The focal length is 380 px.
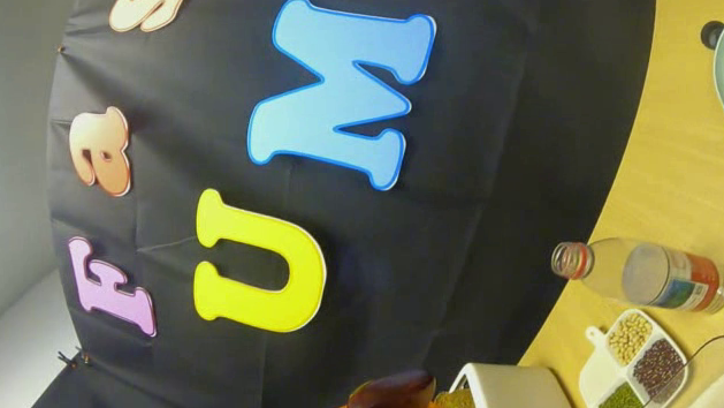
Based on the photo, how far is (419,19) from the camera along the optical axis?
0.581 metres

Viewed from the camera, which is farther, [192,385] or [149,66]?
[192,385]

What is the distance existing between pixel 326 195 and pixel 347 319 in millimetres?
307

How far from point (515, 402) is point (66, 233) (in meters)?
1.217

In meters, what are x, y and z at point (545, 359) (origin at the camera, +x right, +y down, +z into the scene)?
(0.338, 0.316, 0.571)

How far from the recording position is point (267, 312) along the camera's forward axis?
782 mm

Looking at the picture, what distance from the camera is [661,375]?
0.281m

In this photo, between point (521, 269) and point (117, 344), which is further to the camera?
point (117, 344)

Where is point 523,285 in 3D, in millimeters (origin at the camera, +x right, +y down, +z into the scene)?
(325, 180, 684)

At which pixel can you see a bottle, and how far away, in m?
[650,274], 0.243 m

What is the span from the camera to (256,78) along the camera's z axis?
668mm

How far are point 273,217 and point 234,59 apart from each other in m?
0.376

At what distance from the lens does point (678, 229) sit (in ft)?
1.142

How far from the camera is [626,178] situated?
1.606 feet

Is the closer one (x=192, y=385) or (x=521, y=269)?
(x=521, y=269)

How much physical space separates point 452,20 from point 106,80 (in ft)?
2.653

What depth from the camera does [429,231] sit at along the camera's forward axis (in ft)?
2.266

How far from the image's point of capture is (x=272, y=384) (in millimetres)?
822
